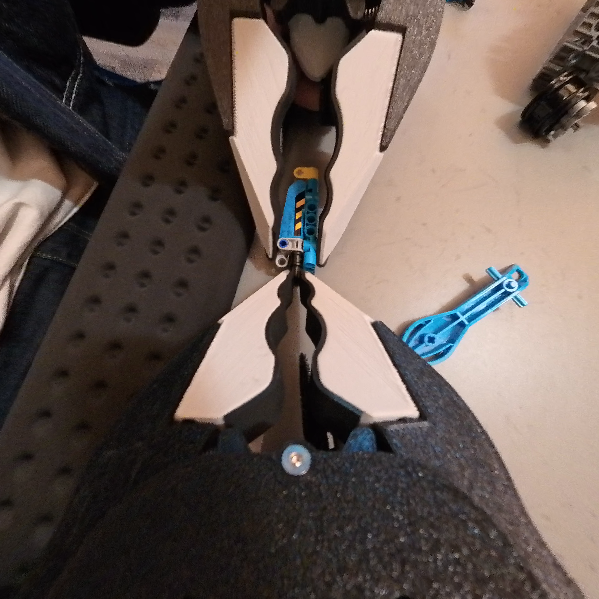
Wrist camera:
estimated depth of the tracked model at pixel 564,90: 6.2in
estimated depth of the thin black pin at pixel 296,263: 5.7in
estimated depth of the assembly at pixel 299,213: 5.9in
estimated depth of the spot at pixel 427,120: 7.5in
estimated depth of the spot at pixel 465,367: 5.9in
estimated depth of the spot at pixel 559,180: 6.8in
